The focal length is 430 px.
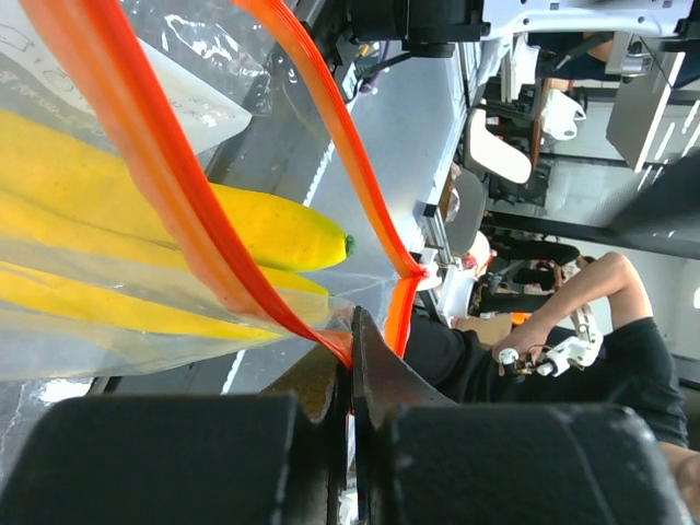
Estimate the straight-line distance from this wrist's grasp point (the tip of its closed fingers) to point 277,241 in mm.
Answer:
54

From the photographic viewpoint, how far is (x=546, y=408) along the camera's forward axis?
3.4 cm

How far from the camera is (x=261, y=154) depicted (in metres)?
0.393

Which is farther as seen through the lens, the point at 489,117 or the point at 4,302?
the point at 489,117

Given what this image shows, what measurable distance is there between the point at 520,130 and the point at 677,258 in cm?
160.1

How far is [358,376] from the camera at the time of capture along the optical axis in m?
0.090

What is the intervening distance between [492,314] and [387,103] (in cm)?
65.9

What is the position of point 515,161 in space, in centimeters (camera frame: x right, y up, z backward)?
(111.2, 71.9, -298.3)

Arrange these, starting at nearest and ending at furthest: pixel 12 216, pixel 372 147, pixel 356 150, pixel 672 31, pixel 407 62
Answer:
1. pixel 356 150
2. pixel 12 216
3. pixel 672 31
4. pixel 372 147
5. pixel 407 62

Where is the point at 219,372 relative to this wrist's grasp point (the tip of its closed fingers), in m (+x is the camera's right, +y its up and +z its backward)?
(-0.126, -0.082, -0.250)

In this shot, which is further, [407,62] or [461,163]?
[461,163]

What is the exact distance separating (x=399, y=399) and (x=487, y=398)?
1002 mm

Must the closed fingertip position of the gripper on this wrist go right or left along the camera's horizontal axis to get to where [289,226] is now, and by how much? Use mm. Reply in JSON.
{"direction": "left", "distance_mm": 27}

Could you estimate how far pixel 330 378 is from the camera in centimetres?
8.8

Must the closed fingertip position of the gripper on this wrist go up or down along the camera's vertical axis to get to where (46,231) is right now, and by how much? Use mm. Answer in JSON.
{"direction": "up", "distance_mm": 35}

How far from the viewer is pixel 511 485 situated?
0.030 meters

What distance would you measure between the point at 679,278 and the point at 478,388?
322.4cm

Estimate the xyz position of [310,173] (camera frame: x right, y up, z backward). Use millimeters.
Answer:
(-51, 100, -471)

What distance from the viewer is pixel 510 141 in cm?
341.9

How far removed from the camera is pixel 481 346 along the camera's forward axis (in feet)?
3.592

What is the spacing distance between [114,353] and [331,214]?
31.1cm

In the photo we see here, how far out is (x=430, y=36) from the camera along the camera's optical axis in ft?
1.345

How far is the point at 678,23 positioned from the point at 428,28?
22.4 centimetres

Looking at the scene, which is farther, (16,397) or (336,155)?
(336,155)

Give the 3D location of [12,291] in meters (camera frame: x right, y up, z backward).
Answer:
(-0.176, -0.014, -0.217)

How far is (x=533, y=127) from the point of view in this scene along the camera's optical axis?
3052 mm

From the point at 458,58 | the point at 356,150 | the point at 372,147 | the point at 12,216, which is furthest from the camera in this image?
the point at 458,58
